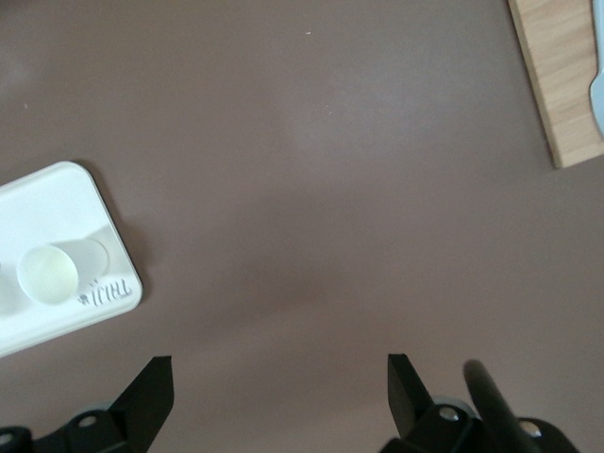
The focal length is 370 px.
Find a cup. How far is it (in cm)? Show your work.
Pixel: (53, 271)
Edges: (59, 242), (67, 298)
Span in the image = sqrt((67 - 59)^2 + (298 - 242)^2) = 57 px
Physical span: about 7.0 cm
Distance from the camera = focal length * physical span / span in the image = 370 * 7.0 / 57 = 45.4 cm
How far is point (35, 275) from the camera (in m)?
0.440
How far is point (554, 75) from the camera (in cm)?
42.8
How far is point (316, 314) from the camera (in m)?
0.513
